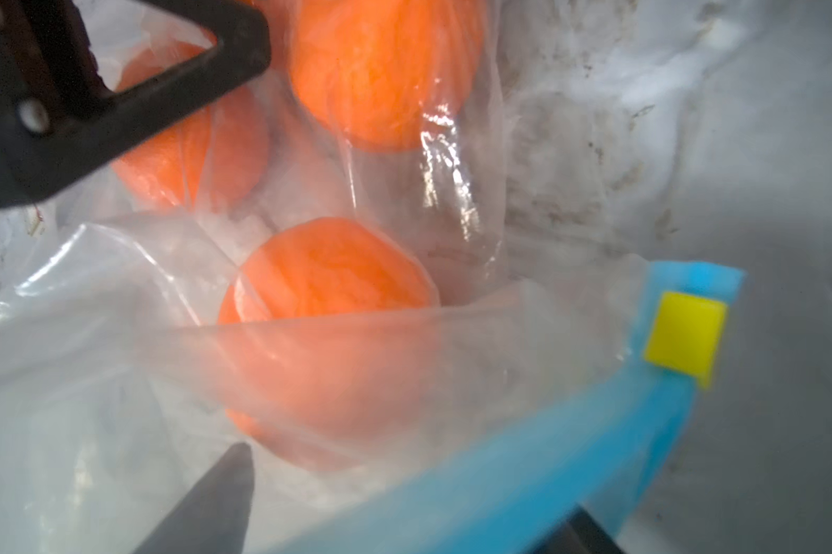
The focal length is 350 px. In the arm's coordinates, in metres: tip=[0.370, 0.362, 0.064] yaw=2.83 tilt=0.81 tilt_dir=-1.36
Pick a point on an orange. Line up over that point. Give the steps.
Orange: pixel (390, 6)
Where the gripper would land: (432, 429)
Gap right in the picture ≈ 0.010 m, after correcting for the viewing angle (in raw pixels, the point is left of the landing spot)
Gap up in the picture ≈ 0.118 m
Picture right, in the arm's axes = (cos(yaw), sin(yaw)) = (cos(2.83), sin(2.83)) = (-0.952, 0.307)
Picture up, in the arm's axes = (-sin(yaw), cos(yaw)) = (-0.307, -0.952)
Move = gap right × picture right + gap up × picture up = 0.010 × (-0.952, 0.307) + 0.118 × (-0.307, -0.952) = (-0.046, -0.109) m
Target = tip + move = (0.370, 0.362) + (-0.046, -0.109) = (0.324, 0.253) m
Length of the move = √((-0.046)² + (-0.109)²) = 0.118 m
Lined up already (within 0.02 m)? 0.118 ≥ 0.02, so no
